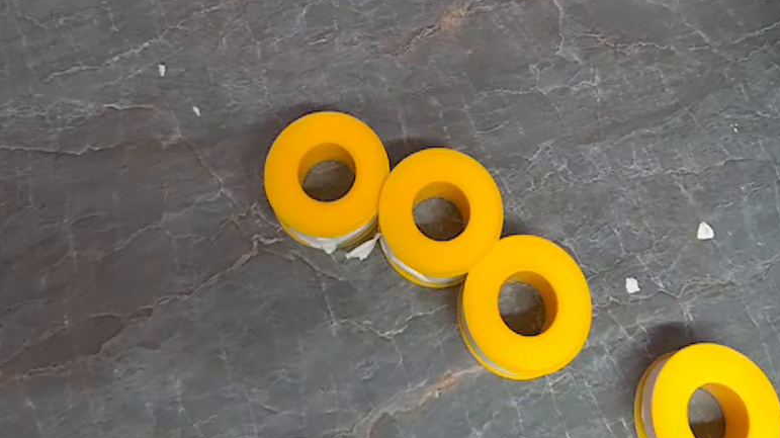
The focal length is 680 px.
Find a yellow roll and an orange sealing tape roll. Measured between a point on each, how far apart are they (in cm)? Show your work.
Yellow roll: at (527, 258), depth ≈ 31.0 cm
Orange sealing tape roll: at (325, 136), depth ≈ 32.3 cm
Offset across the image ≈ 10.7 cm
Depth offset = 32.3 - 31.0 = 1.3 cm
Total distance = √(offset across the image² + depth offset²) = √(10.7² + 1.3²) = 10.8 cm
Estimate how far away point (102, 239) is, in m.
0.323
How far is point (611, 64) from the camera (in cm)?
37.5
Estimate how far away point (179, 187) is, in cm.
33.4
